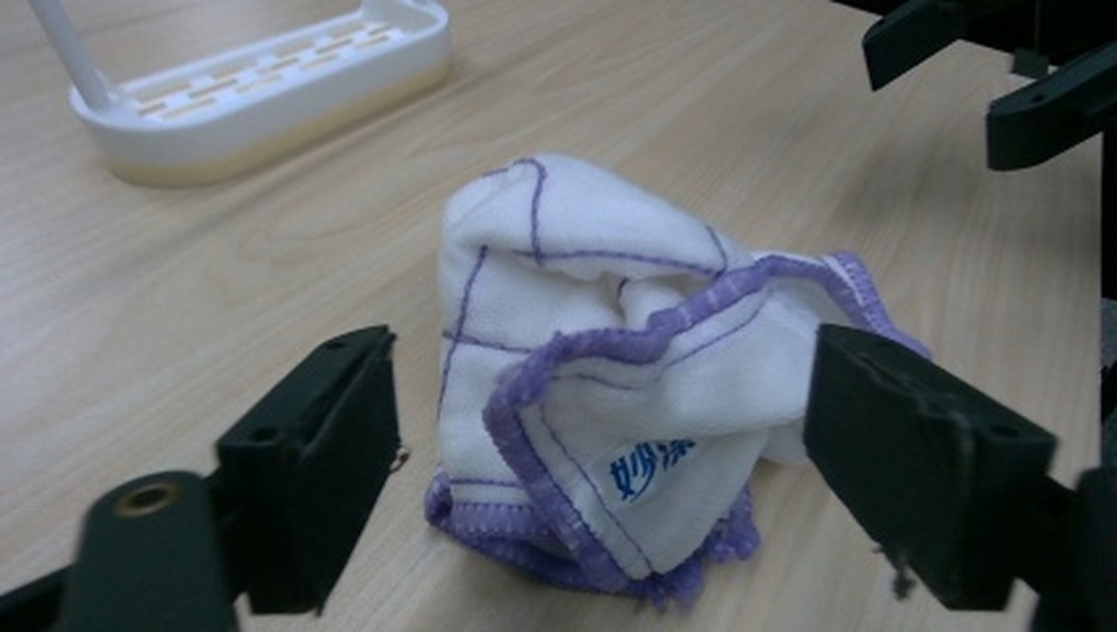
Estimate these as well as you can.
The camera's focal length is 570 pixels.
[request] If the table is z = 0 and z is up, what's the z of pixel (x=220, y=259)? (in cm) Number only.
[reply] 0.0
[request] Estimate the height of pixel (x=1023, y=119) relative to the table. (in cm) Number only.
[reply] 7.0
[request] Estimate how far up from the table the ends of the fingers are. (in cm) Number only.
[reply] 5.3
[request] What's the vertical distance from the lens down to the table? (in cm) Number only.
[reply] 14.1
